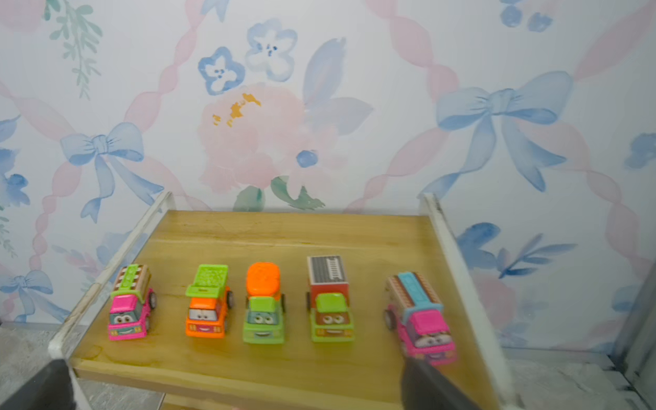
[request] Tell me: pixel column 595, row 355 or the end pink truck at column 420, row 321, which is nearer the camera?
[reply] The end pink truck at column 420, row 321.
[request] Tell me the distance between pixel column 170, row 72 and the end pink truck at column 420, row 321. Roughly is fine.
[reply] 408 millimetres.
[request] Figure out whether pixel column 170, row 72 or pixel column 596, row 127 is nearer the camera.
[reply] Pixel column 170, row 72.
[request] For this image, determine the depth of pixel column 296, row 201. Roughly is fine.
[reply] 556 millimetres.
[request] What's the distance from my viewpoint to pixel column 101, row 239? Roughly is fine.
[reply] 570 millimetres.
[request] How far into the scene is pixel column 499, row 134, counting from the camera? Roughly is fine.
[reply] 519 millimetres.
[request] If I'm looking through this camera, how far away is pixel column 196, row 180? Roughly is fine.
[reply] 525 millimetres.
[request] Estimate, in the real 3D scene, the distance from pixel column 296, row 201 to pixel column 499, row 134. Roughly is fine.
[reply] 279 millimetres.
